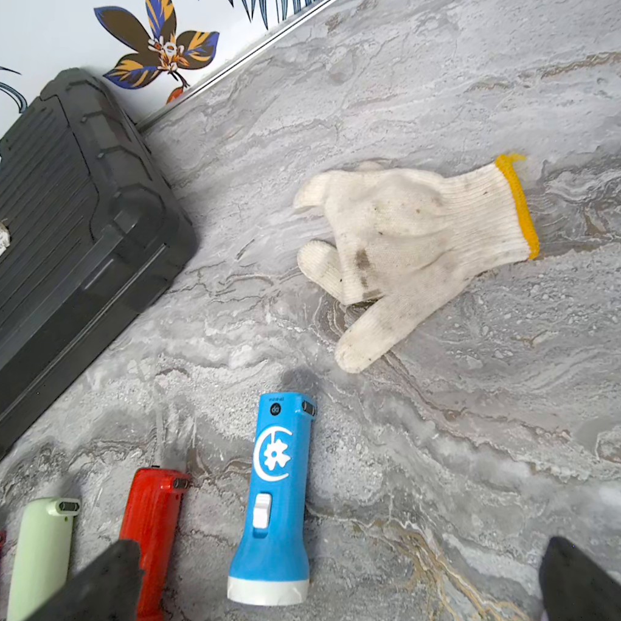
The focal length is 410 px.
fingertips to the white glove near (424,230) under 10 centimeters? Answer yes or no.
no
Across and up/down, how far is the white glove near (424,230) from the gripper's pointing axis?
right by 5.3 centimeters; up by 2.1 centimeters
